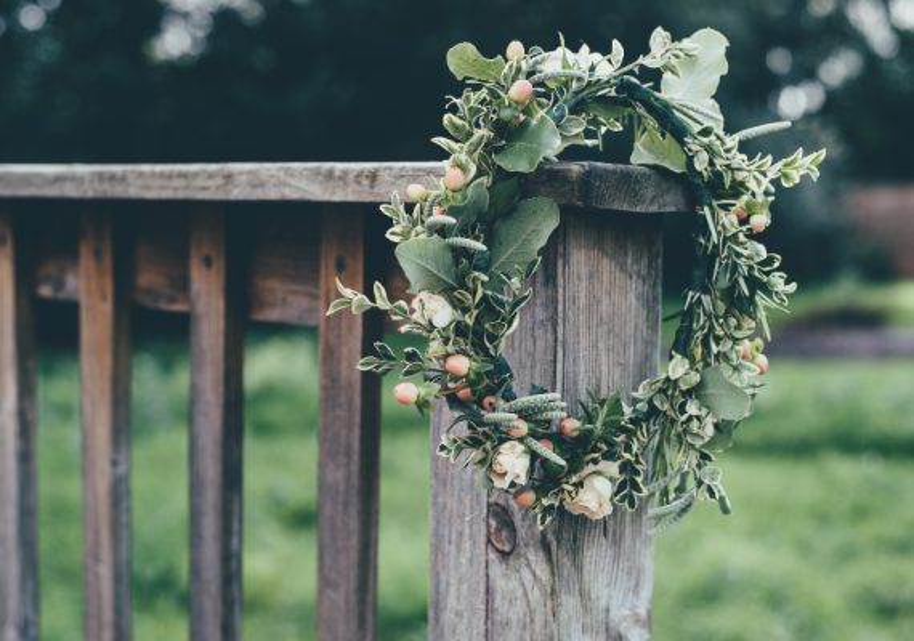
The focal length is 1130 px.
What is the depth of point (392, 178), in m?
0.582
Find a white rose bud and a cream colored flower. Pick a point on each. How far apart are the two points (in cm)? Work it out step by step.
White rose bud: pixel (594, 491), depth ≈ 54.7 cm
Cream colored flower: pixel (578, 61), depth ≈ 55.0 cm
Gap in the image plane ≈ 20.8 cm
Depth gap = 55.0 - 54.7 = 0.3 cm
Total distance = sqrt(gap in the image plane^2 + depth gap^2) = sqrt(20.8^2 + 0.3^2) = 20.8 cm
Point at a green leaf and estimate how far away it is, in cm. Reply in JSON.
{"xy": [699, 71], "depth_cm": 56.9}
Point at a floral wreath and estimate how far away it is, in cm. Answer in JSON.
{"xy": [501, 258], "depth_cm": 53.2}
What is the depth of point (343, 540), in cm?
68.7
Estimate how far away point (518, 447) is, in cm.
52.5
